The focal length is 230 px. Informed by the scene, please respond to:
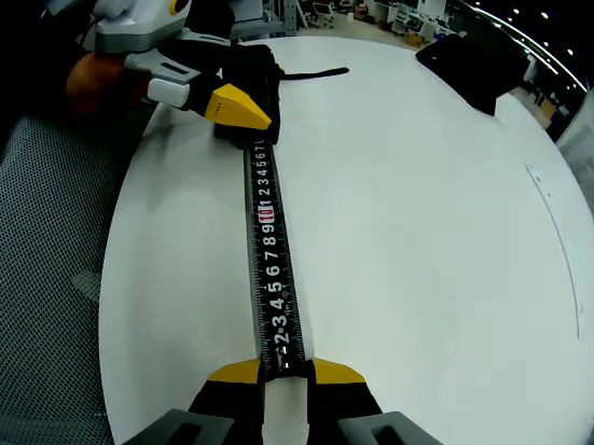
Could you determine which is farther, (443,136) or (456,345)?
(443,136)

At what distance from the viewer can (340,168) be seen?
187 millimetres

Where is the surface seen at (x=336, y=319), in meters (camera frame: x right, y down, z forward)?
(0.025, 0.060, 0.132)

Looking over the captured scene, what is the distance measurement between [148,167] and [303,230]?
175 mm

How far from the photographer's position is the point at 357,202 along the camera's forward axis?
0.17 metres

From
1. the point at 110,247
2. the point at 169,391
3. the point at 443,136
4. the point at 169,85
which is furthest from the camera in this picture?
the point at 443,136

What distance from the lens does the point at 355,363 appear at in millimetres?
118

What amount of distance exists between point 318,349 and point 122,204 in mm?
215

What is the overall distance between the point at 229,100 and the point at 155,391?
0.22 m

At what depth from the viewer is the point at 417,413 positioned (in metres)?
0.10

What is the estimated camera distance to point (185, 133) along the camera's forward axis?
219 millimetres

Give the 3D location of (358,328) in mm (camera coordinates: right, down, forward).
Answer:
(39, 65, 129)

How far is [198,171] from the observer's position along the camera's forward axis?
0.19 m

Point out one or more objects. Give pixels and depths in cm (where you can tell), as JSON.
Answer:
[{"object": "grey mesh chair", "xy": [37, 296]}, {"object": "dark blade", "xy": [271, 254], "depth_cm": 13.3}]

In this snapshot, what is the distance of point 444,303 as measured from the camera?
0.13m

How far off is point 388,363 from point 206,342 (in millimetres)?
118

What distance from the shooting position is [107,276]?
141 millimetres

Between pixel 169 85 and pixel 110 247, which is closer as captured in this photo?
pixel 169 85
